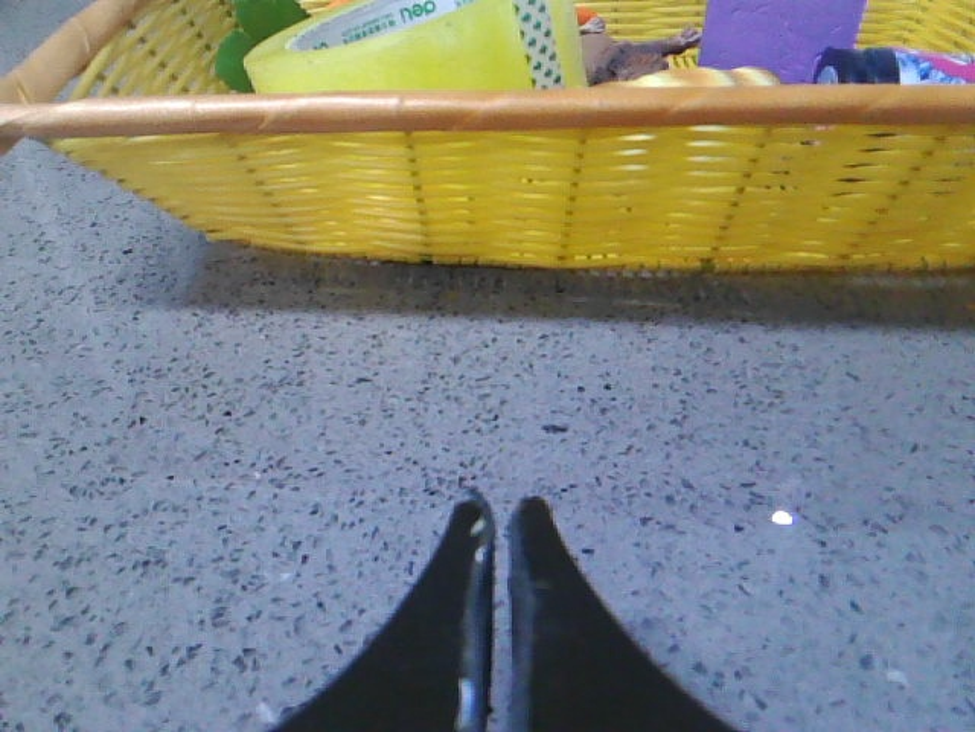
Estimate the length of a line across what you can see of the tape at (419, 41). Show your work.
Physical size ~ 11.2 cm
Edges: (258, 47), (579, 44)
Apparent size = sqrt((579 - 258)**2 + (47 - 44)**2) = 321 px
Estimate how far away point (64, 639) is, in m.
0.148
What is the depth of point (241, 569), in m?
0.161
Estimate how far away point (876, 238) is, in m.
0.224
